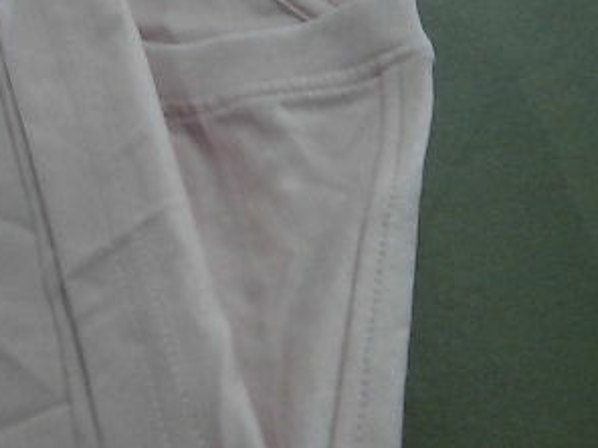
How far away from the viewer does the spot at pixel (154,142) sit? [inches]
It's 9.7 inches away.

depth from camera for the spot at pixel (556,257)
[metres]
Somewhere near 0.263 metres.

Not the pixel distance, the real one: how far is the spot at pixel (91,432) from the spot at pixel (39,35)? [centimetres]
The distance is about 11.4 centimetres.

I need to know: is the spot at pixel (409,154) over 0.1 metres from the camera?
yes

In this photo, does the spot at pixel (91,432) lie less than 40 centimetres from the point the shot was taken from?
yes

